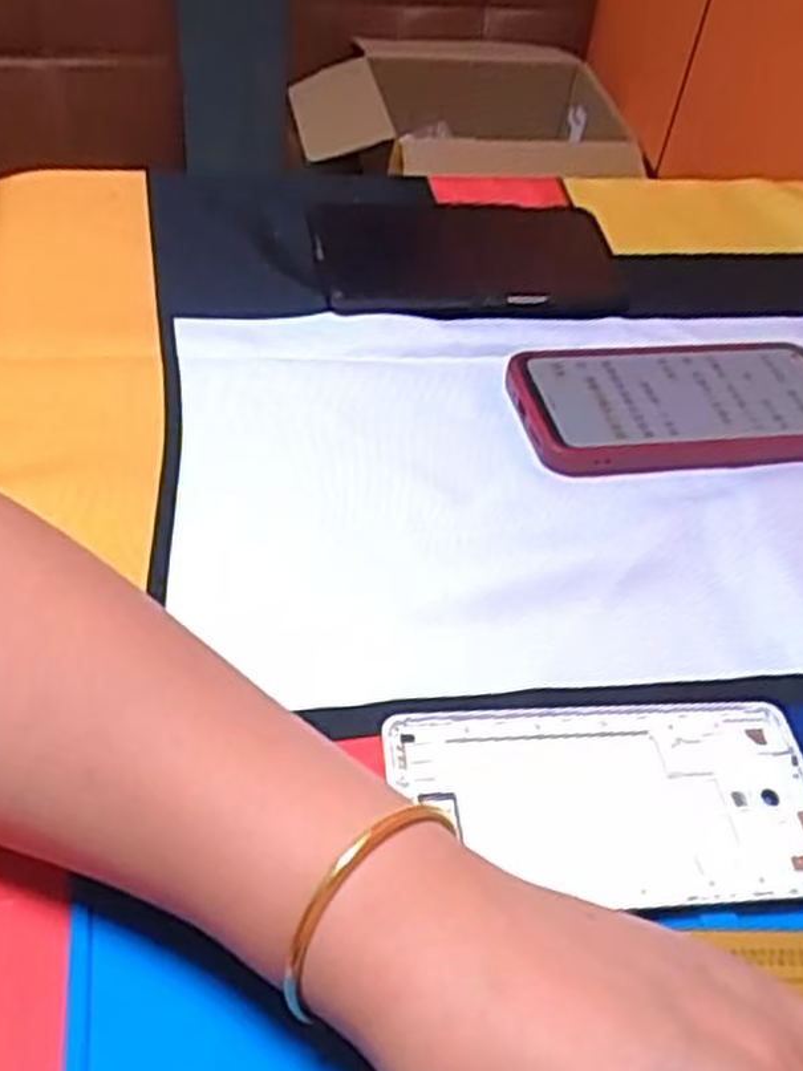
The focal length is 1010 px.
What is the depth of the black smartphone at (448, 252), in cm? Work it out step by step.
Opposite edges: (314, 258), (613, 263)
True span across the line of sight ≈ 16.0 cm
Span in pixels = sqrt((613 - 314)^2 + (263 - 258)^2) = 299 px
Distance from the camera = focal length * true span / span in pixels = 1010 * 16.0 / 299 = 54.0 cm
